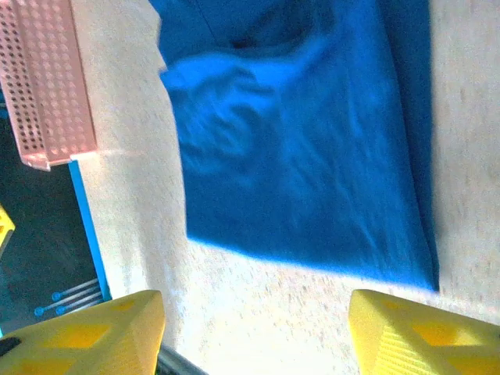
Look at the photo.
The along-axis distance from the fingertips to the blue fabric at [301, 97] works out to 0.162 m.
To be aimed dead at the blue fabric at [301, 97], I should move in my camera view up.
The blue fabric at [301, 97] lies to the gripper's right.
